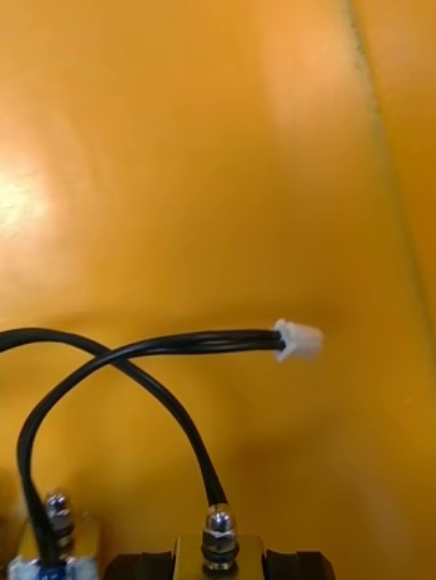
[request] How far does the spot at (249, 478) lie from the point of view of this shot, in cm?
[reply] around 12.1 centimetres
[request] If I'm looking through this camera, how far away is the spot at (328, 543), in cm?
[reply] around 12.6 centimetres
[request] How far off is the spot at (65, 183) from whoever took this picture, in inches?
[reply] around 4.3 inches
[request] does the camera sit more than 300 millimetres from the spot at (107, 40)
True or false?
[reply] false
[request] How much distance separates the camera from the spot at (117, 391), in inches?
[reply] around 4.5 inches
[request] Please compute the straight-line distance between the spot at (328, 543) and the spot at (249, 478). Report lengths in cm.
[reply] around 2.4 centimetres
